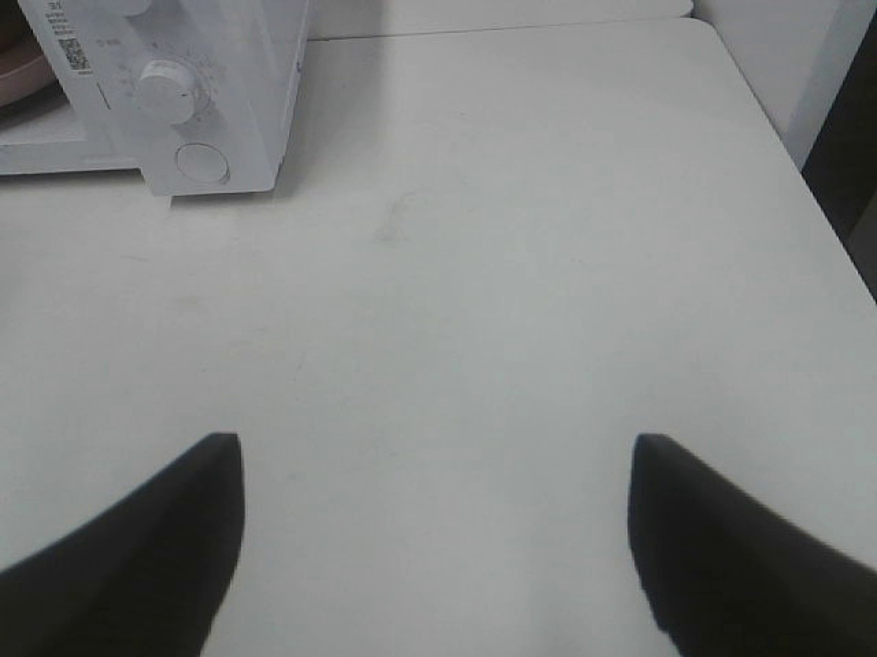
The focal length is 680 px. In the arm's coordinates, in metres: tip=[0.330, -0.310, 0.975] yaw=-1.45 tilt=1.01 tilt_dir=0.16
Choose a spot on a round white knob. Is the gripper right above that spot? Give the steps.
Round white knob: pixel (171, 95)
Spot straight below the gripper: below the picture
Error right in the picture ≈ -0.171 m
Error up in the picture ≈ 0.319 m
Picture right, in the arm's axes = (cos(yaw), sin(yaw)) = (cos(-1.45), sin(-1.45)) = (0.121, -0.993)
Picture up, in the arm's axes = (-sin(yaw), cos(yaw)) = (0.993, 0.121)
Move = error right * picture right + error up * picture up = -0.171 * (0.121, -0.993) + 0.319 * (0.993, 0.121) = (0.296, 0.208) m
Target = tip + move = (0.330, -0.310) + (0.296, 0.208) = (0.626, -0.102) m
Distance to move = sqrt(0.296^2 + 0.208^2) = 0.362 m
Lined up (within 0.02 m)? 0.362 >= 0.02, so no
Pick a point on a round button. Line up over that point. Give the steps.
Round button: pixel (202, 163)
Spot straight below the gripper: below the picture
Error right in the picture ≈ -0.175 m
Error up in the picture ≈ 0.332 m
Picture right, in the arm's axes = (cos(yaw), sin(yaw)) = (cos(-1.45), sin(-1.45)) = (0.121, -0.993)
Picture up, in the arm's axes = (-sin(yaw), cos(yaw)) = (0.993, 0.121)
Move = error right * picture right + error up * picture up = -0.175 * (0.121, -0.993) + 0.332 * (0.993, 0.121) = (0.309, 0.214) m
Target = tip + move = (0.330, -0.310) + (0.309, 0.214) = (0.639, -0.096) m
Distance to move = sqrt(0.309^2 + 0.214^2) = 0.376 m
Lined up before the move (within 0.02 m)? 0.376 >= 0.02, so no
